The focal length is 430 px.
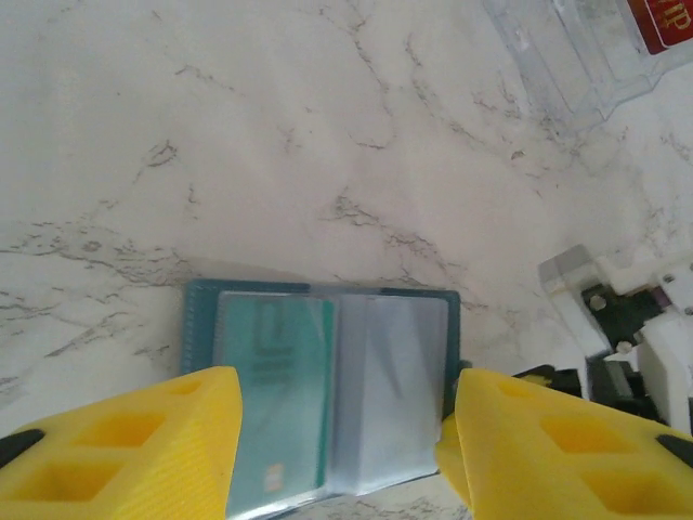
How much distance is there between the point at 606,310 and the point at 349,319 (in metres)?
0.11

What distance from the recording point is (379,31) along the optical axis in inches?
8.98

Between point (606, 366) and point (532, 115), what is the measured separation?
0.591ft

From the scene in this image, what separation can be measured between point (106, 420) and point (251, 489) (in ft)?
0.41

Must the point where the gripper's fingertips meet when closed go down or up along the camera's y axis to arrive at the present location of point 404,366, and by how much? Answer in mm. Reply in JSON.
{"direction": "down", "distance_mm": 26}

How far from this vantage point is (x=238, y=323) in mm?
169

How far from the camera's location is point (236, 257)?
0.18m

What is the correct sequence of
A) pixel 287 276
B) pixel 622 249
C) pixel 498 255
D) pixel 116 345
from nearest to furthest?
pixel 116 345, pixel 287 276, pixel 498 255, pixel 622 249

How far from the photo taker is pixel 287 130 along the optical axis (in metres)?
0.20

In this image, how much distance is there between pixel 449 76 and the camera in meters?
0.26

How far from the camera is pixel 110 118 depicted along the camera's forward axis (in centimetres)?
16.1

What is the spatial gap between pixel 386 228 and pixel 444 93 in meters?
0.09

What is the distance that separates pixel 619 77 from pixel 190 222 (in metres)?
0.38

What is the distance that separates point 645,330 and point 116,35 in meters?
0.24

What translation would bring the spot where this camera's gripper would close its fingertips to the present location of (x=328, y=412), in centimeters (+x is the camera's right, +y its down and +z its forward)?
(-0.9, 4.2, 10.1)

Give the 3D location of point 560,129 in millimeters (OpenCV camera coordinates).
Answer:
(161, -96, 314)

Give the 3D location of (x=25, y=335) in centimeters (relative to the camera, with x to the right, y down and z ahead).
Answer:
(-11.1, 2.7, 14.6)

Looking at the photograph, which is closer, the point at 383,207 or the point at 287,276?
the point at 287,276

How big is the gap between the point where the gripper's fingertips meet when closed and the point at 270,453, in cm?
10.3

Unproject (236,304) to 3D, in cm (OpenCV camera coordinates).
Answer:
(-4.3, 1.9, 16.9)

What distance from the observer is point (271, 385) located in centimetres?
17.8

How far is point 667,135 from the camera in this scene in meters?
0.41

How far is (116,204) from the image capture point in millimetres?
161

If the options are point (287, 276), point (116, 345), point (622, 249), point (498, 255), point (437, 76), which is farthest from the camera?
point (622, 249)

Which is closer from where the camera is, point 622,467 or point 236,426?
point 622,467

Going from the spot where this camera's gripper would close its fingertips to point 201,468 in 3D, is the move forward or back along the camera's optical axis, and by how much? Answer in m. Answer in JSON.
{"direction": "back", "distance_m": 0.023}

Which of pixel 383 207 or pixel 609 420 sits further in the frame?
pixel 383 207
